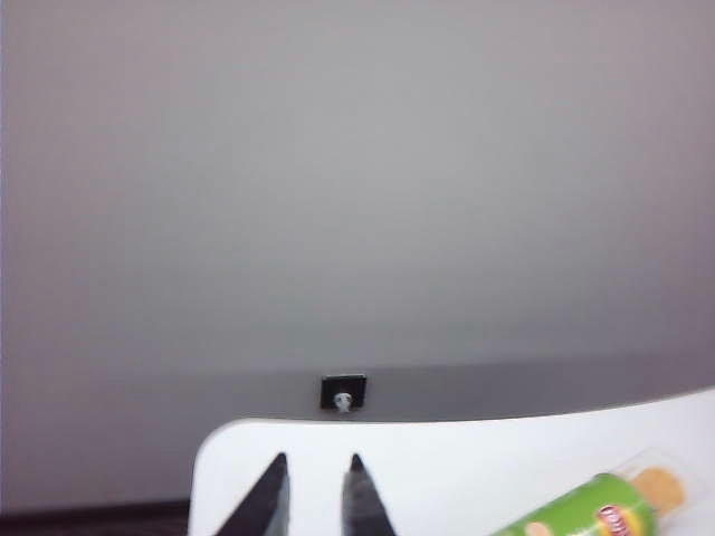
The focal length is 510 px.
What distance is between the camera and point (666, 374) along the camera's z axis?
113.0 cm

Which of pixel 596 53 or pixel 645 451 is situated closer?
pixel 645 451

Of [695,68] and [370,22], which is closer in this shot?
[370,22]

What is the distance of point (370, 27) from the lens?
2.057 ft

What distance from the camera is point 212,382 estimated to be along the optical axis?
3.065 ft

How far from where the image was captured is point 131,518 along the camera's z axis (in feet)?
3.629

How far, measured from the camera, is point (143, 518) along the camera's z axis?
110.8cm

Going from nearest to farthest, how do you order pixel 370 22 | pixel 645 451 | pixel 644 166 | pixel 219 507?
pixel 219 507
pixel 645 451
pixel 370 22
pixel 644 166

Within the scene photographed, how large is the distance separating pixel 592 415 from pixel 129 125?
2.190ft

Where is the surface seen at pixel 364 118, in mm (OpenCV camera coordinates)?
(-3, -205, 689)

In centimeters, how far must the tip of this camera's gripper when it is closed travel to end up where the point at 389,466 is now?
42.8

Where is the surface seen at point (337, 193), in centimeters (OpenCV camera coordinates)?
(-4.3, -11.2, 74.7)

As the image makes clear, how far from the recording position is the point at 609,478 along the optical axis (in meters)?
0.429

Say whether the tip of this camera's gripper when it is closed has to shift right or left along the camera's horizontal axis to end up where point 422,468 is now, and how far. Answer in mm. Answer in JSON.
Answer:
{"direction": "right", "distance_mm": 64}

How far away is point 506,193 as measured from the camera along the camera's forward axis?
78.7 cm

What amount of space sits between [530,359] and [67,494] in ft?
3.255

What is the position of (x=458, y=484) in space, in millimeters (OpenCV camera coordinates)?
(87, 204, 484)

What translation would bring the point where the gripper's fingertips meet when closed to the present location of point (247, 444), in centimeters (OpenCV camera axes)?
(-10.7, 13.3, 39.9)

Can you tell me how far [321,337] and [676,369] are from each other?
80.1 centimetres

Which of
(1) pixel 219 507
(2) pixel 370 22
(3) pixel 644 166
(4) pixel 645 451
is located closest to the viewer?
(1) pixel 219 507

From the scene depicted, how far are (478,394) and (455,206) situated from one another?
459 mm

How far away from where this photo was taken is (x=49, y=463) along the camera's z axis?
0.995 m

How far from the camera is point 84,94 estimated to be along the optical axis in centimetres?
62.7

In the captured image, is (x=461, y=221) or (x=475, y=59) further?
(x=461, y=221)

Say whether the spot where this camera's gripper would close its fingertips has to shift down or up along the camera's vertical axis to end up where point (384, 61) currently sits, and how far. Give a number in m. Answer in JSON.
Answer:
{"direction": "up", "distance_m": 0.304}

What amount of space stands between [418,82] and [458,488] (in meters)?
0.494

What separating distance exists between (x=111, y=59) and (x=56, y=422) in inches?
26.77
